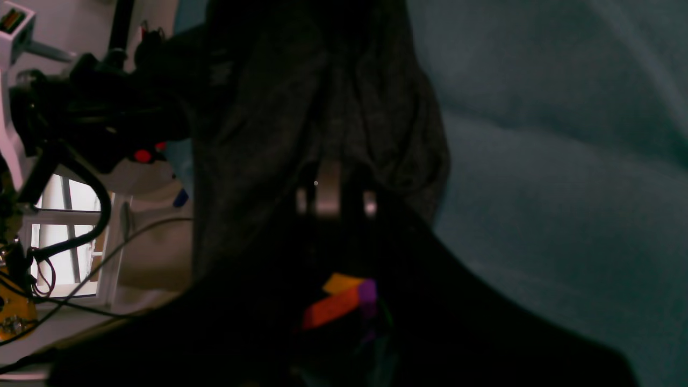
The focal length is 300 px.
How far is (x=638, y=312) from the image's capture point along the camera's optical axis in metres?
0.080

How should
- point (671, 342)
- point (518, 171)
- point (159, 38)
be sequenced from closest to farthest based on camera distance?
point (671, 342)
point (518, 171)
point (159, 38)

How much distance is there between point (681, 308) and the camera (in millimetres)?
74

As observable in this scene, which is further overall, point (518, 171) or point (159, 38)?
point (159, 38)

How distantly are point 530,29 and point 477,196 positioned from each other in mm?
63

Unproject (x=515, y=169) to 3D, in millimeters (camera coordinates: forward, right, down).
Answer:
(106, 61, -9)

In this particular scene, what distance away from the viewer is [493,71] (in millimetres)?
114

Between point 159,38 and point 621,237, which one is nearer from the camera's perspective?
point 621,237

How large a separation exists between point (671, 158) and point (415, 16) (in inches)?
4.50

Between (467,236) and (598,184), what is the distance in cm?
4.4

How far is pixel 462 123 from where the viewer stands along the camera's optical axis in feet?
0.403

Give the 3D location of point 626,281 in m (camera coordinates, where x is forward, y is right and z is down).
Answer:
(0.082, 0.080, 0.025)

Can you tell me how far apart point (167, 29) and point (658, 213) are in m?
0.763

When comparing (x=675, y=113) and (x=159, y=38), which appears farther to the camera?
(x=159, y=38)

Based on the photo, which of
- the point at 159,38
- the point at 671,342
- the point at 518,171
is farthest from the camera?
the point at 159,38

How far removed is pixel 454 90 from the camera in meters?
0.126

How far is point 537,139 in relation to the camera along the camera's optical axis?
0.101 metres

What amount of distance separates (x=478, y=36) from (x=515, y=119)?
0.039 meters

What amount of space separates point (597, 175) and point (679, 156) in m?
0.018

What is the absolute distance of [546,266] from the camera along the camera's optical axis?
0.096 metres

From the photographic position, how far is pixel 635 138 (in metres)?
0.083

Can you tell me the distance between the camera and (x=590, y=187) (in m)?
0.089

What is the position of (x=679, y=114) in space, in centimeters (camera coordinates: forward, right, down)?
(7.7, 9.0, -2.1)
